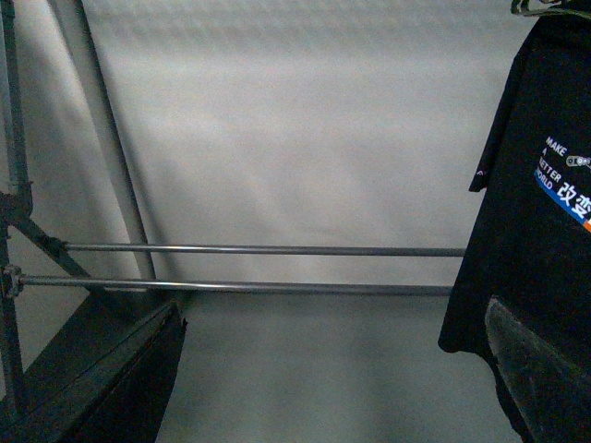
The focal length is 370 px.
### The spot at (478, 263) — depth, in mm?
~763 millimetres

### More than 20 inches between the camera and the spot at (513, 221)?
Yep

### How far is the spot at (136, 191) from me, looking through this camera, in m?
~1.495 metres

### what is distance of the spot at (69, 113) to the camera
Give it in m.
~1.244 metres

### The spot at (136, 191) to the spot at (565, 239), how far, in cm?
~142.6 centimetres

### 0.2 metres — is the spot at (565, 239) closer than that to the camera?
Nope

